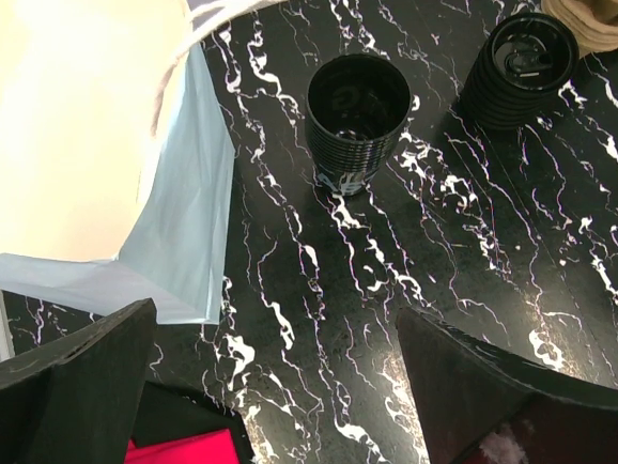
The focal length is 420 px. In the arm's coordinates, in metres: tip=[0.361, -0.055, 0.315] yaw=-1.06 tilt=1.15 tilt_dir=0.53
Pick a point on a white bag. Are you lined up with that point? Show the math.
White bag: at (70, 96)
Where the gripper would land if it went straight down: (294, 358)
Offset right in the picture ≈ -0.185 m
Offset up in the picture ≈ 0.203 m
Picture right, in the arm's axes = (cos(yaw), sin(yaw)) = (cos(-1.06), sin(-1.06)) = (0.489, -0.872)
Picture up, in the arm's axes = (-sin(yaw), cos(yaw)) = (0.872, 0.489)
Move = offset right × picture right + offset up × picture up = -0.185 × (0.489, -0.872) + 0.203 × (0.872, 0.489) = (0.087, 0.261) m
Goal = tip + move = (0.361, -0.055) + (0.087, 0.261) = (0.448, 0.206) m
Length of the move = √(0.087² + 0.261²) = 0.275 m
Lined up (within 0.02 m)? 0.275 ≥ 0.02, so no
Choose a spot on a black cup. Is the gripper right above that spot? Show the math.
Black cup: at (359, 102)
Where the gripper would land if it went straight down: (294, 358)
Offset right in the picture ≈ 0.066 m
Offset up in the picture ≈ 0.238 m
Picture right, in the arm's axes = (cos(yaw), sin(yaw)) = (cos(-1.06), sin(-1.06)) = (0.489, -0.872)
Picture up, in the arm's axes = (-sin(yaw), cos(yaw)) = (0.872, 0.489)
Move = offset right × picture right + offset up × picture up = 0.066 × (0.489, -0.872) + 0.238 × (0.872, 0.489) = (0.240, 0.059) m
Goal = tip + move = (0.361, -0.055) + (0.240, 0.059) = (0.601, 0.004) m
Length of the move = √(0.240² + 0.059²) = 0.247 m
Lined up (within 0.02 m)? 0.247 ≥ 0.02, so no
